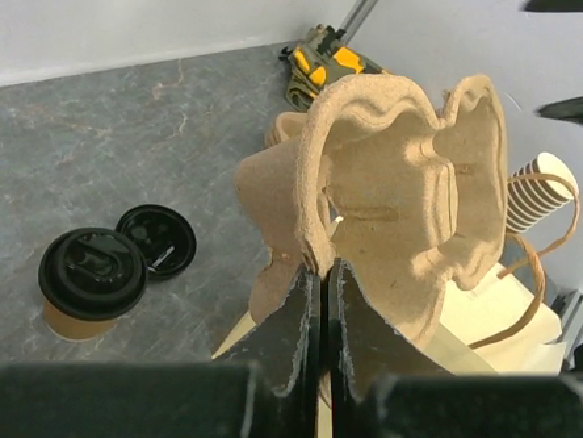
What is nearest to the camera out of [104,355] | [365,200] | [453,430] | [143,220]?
[453,430]

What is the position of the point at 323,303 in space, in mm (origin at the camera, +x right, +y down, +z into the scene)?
(7, 19, 114)

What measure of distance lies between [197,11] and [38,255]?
0.434 meters

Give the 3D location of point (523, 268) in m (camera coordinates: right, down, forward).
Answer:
(0.444, 0.096, 0.955)

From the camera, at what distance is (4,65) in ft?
2.086

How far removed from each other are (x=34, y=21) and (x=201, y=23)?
261 mm

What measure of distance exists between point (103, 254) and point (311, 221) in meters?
0.378

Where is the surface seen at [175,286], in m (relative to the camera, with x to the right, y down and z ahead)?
(-0.131, 0.076, 0.600)

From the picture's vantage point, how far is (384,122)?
0.551 ft

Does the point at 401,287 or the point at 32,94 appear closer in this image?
the point at 401,287

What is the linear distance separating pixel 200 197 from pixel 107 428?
66.3cm

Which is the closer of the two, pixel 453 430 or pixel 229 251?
pixel 453 430

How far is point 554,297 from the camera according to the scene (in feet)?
3.148

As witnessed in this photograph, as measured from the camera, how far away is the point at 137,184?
25.63 inches

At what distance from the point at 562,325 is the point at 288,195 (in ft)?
3.040

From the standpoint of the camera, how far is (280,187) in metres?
0.152

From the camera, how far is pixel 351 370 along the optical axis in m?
0.073

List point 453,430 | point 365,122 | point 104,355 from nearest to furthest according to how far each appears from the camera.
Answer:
point 453,430 < point 365,122 < point 104,355

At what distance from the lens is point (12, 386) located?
0.116ft

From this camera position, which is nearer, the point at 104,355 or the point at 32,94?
the point at 104,355

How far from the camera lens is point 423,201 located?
0.200m

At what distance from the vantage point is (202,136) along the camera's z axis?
2.459 feet

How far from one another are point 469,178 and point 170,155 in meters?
0.512
